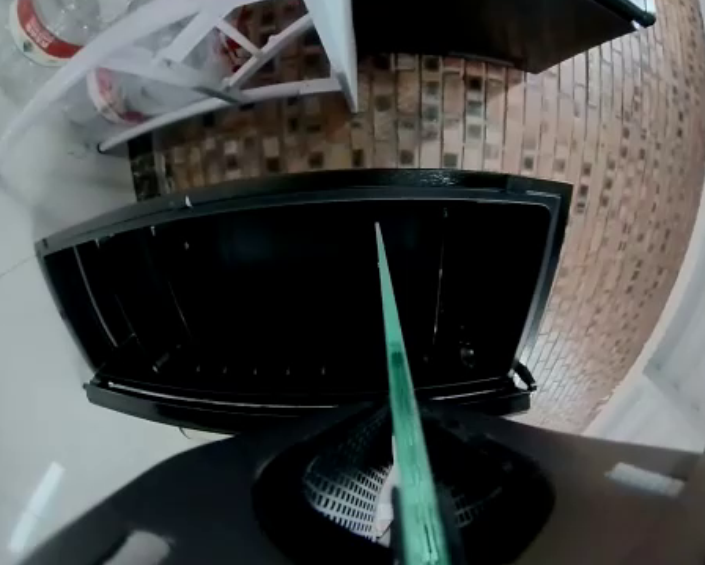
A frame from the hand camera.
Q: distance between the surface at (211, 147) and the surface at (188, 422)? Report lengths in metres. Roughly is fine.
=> 0.67 m.
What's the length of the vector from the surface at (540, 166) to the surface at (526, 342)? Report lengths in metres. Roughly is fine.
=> 0.54 m.
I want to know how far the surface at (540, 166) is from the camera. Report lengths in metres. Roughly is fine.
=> 0.51 m.
